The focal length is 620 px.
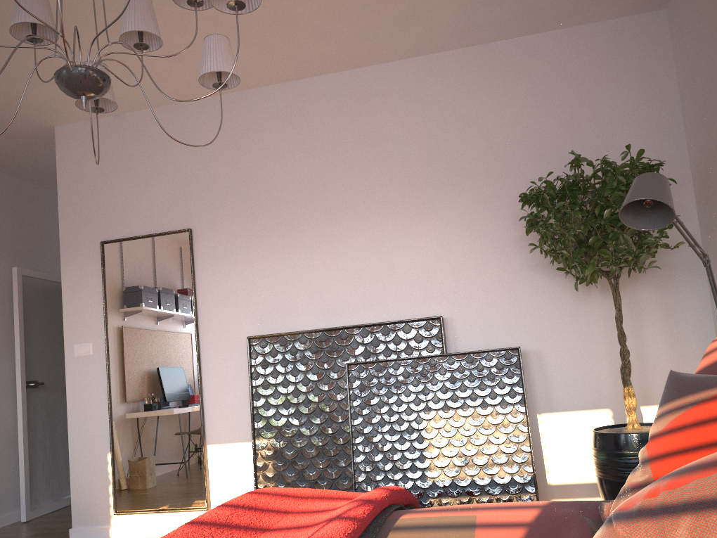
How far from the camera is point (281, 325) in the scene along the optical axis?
4012 mm

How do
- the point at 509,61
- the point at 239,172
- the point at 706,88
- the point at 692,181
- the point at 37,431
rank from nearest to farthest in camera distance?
the point at 706,88
the point at 692,181
the point at 509,61
the point at 239,172
the point at 37,431

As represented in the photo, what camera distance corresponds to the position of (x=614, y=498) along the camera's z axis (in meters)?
3.01

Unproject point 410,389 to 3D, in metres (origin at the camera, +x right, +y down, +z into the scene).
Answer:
(0.31, 0.70, 3.60)

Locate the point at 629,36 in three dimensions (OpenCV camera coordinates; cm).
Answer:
(161, -138, 379)

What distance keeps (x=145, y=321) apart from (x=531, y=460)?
2.64m

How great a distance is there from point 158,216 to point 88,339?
3.22 ft

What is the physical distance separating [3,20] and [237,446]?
2721 mm

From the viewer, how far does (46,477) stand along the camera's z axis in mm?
5201

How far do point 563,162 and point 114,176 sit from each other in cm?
302

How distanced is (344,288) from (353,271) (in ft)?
0.41

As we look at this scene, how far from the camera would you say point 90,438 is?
4.20m

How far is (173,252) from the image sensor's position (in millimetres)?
4234

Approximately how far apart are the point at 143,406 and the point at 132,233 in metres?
1.19

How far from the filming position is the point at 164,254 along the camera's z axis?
4.24 m

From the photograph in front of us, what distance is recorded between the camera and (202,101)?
4.35 metres

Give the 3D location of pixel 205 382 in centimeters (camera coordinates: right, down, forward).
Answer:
(-101, 75, 407)

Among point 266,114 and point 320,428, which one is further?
point 266,114

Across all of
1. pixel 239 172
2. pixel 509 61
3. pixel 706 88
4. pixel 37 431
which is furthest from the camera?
pixel 37 431

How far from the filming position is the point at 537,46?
3902 mm

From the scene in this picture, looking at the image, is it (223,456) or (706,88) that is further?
(223,456)

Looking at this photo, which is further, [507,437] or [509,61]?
[509,61]

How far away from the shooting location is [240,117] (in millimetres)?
4269
